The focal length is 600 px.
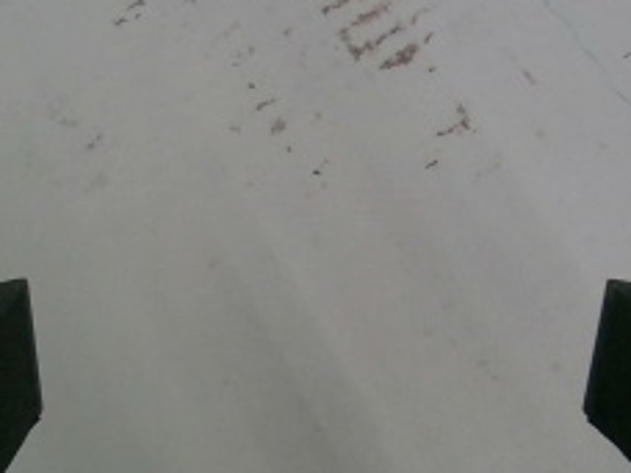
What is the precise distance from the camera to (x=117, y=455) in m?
0.19

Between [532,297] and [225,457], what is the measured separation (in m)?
0.12

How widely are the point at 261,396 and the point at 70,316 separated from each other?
0.234 feet

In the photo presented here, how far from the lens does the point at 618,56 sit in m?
0.24

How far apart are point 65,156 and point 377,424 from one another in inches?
5.74

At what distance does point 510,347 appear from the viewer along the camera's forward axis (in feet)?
0.68

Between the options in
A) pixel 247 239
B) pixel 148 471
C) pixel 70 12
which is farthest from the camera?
pixel 70 12

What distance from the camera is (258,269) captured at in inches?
8.19

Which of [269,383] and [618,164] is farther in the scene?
[618,164]

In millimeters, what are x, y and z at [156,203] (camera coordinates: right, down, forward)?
(-57, -12, 212)

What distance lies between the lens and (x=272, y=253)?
210 millimetres

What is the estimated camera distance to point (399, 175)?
221 mm

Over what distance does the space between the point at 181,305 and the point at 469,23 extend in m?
0.15

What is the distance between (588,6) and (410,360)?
6.06 inches

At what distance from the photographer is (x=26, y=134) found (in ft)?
0.71

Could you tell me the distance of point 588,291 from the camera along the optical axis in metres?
0.21

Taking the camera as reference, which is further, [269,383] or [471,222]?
[471,222]

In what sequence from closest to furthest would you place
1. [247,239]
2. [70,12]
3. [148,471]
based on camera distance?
[148,471] → [247,239] → [70,12]

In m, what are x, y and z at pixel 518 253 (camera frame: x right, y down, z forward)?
(0.070, 0.006, 0.216)

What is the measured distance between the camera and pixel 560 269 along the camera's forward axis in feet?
0.71

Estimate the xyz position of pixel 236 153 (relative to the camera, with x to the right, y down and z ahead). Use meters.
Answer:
(-0.029, -0.030, 0.219)

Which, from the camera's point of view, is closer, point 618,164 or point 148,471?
point 148,471

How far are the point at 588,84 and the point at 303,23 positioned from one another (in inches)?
4.27
